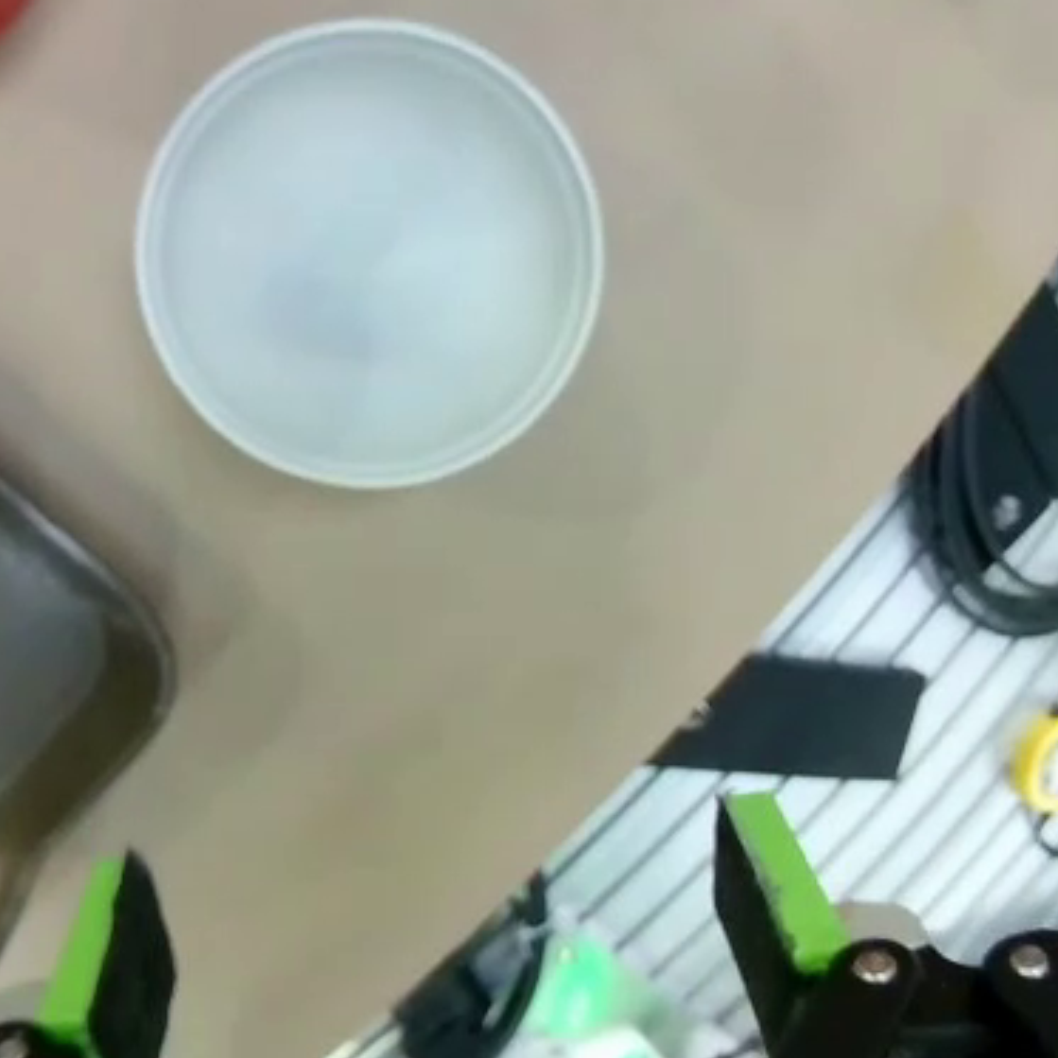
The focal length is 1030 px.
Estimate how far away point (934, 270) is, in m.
0.310
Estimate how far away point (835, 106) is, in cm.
29.9
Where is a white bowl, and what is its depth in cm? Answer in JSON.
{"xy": [375, 248], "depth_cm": 28.7}
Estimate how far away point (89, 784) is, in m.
0.269
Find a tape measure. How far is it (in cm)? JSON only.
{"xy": [1056, 770], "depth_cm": 48.8}
